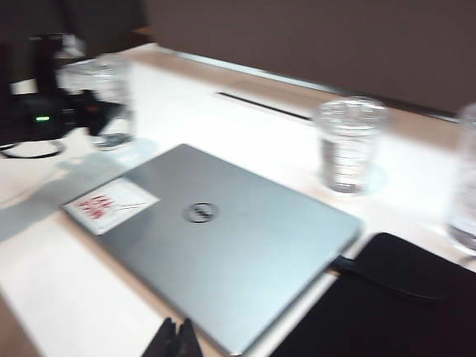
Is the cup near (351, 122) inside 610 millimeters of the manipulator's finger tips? yep
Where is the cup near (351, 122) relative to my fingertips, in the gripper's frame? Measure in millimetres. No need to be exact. 169 to the right / 94 down / 380 forward
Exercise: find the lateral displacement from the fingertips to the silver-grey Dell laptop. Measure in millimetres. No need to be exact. 20 to the right
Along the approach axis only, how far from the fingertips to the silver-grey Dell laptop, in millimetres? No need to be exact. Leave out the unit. 271
